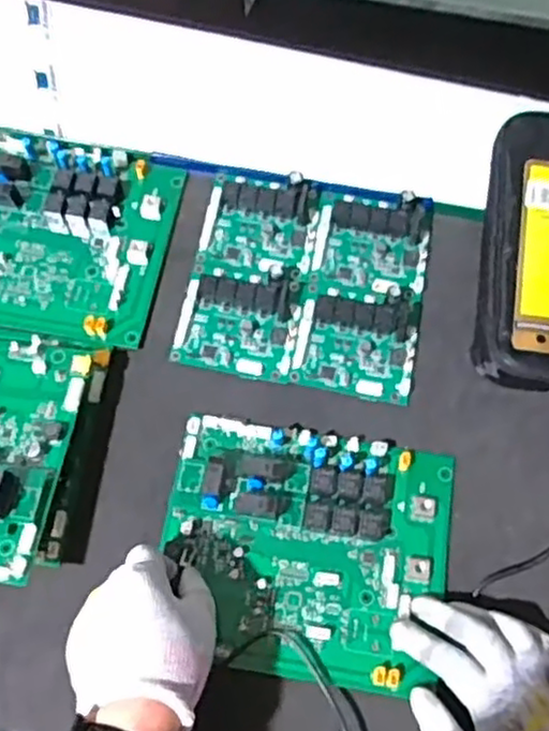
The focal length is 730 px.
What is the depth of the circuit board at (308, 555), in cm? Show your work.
Opposite edges: (162, 531), (448, 571)
True size: about 20.2 cm
Size in pixels = sqrt((448 - 162)^2 + (571 - 531)^2) = 289 px
Depth = focal length * true size / size in pixels = 730 * 20.2 / 289 = 51.0 cm
